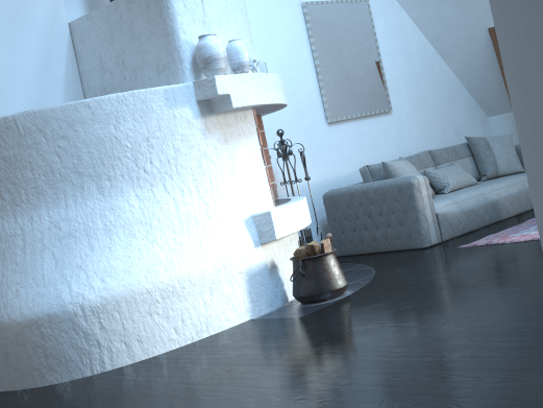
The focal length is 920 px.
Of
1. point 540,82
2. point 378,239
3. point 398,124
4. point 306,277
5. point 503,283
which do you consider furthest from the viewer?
point 398,124

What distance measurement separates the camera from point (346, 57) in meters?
9.12

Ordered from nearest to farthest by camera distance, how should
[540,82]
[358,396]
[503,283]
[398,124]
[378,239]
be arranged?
[540,82] < [358,396] < [503,283] < [378,239] < [398,124]

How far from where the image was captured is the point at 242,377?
14.6ft

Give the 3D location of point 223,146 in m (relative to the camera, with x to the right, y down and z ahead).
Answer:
(-0.32, -0.38, 6.18)

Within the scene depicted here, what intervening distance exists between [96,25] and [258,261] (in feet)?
6.84

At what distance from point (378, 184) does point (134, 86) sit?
2468mm

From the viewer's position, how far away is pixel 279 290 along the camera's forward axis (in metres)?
6.38

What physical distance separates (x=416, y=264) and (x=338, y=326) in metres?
1.85

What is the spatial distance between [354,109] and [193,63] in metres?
3.29

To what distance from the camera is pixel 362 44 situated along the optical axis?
30.5 feet

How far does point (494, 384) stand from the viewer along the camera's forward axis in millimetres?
3398

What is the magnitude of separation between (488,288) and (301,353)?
128 cm

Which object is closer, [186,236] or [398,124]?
[186,236]

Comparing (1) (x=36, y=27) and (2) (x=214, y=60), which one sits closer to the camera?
(2) (x=214, y=60)

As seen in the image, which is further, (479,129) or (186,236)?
(479,129)

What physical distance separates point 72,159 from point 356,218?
10.3 feet

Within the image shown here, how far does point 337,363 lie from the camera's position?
4.28 meters

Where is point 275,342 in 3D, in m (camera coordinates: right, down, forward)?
(0.02, 0.76, 5.10)

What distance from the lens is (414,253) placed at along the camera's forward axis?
7541 millimetres

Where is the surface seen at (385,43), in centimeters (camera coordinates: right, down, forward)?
(119, -168, 959)

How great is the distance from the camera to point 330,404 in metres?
3.63

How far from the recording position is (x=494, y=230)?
7.87 metres
